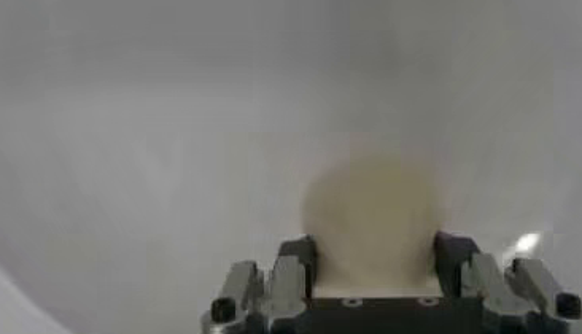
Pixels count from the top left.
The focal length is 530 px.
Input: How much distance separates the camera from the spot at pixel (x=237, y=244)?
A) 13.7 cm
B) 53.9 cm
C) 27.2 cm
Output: C
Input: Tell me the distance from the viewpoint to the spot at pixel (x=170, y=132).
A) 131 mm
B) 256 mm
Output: B
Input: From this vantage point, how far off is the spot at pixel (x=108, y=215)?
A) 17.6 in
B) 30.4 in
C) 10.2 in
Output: C
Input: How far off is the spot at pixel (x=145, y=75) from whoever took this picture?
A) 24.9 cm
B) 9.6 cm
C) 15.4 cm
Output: A
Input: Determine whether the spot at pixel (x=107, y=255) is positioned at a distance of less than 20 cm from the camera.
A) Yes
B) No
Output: B
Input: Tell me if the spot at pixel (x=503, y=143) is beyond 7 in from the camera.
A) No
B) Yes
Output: B
